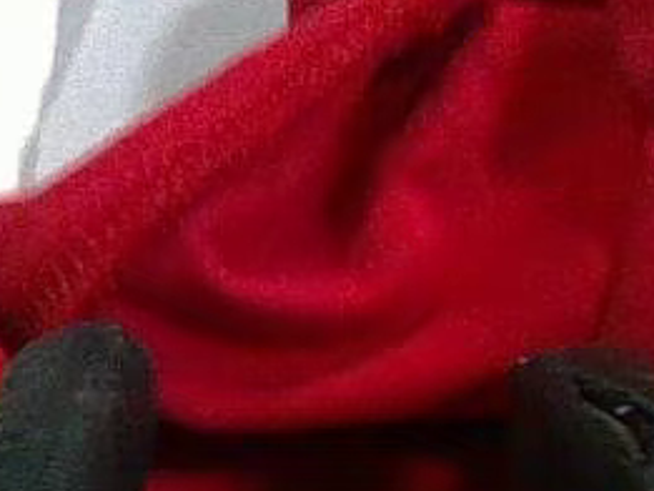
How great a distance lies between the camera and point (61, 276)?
112mm

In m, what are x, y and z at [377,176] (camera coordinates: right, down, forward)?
(0.006, -0.008, 0.126)

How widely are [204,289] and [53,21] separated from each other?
0.12 meters

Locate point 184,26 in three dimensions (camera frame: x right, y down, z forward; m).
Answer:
(-0.033, -0.049, 0.232)

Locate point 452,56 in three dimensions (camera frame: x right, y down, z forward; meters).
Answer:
(0.016, -0.024, 0.136)

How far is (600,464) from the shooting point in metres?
0.08

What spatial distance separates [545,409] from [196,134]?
0.171 ft

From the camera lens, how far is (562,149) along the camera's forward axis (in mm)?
130

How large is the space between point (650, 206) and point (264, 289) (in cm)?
4.5

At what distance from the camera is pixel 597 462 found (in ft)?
0.25

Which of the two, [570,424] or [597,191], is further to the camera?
[597,191]

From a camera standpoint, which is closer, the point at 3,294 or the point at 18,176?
the point at 3,294

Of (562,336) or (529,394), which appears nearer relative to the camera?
(529,394)

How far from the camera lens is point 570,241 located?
0.12 m

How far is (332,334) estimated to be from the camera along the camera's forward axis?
12.0 centimetres

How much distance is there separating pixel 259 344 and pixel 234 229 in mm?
14

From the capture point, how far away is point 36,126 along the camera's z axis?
20.1 cm

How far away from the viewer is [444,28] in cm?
13.7

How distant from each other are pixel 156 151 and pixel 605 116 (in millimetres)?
56

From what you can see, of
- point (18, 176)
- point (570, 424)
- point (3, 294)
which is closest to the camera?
point (570, 424)

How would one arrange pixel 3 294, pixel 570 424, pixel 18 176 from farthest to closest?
pixel 18 176, pixel 3 294, pixel 570 424

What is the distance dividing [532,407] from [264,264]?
43 mm

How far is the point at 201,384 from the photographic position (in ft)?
0.38
